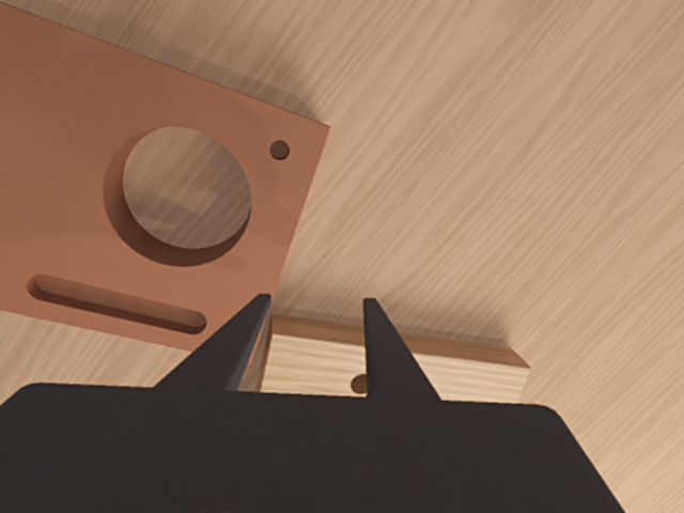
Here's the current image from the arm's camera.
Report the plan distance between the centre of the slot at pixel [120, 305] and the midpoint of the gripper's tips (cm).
about 7.3 centimeters
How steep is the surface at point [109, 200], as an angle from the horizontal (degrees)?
about 90°
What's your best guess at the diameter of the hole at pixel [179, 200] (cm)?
about 5.1 centimeters
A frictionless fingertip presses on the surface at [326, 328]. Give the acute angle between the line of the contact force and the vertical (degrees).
about 90°
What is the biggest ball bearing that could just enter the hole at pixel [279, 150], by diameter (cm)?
about 0.7 centimeters
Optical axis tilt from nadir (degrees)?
about 21°
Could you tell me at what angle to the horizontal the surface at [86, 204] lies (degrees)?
about 0°
